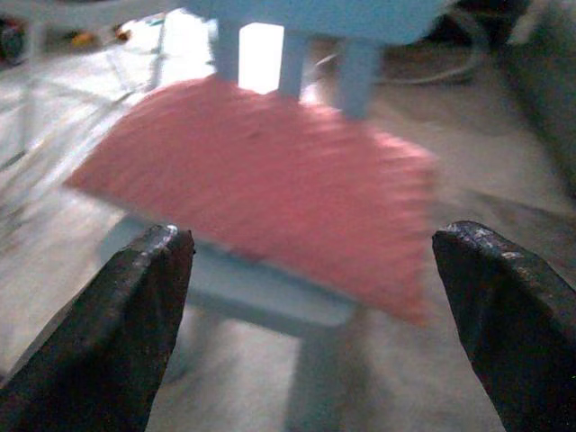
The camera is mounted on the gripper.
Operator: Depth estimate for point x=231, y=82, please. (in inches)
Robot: about 19.2 in
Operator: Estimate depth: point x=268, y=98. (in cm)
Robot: about 46.4 cm
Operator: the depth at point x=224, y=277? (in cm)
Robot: about 37.4 cm
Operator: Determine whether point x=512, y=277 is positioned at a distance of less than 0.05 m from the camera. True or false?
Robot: false
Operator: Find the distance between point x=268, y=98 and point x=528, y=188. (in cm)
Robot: about 78.4 cm
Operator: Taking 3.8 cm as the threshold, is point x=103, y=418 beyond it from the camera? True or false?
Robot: true
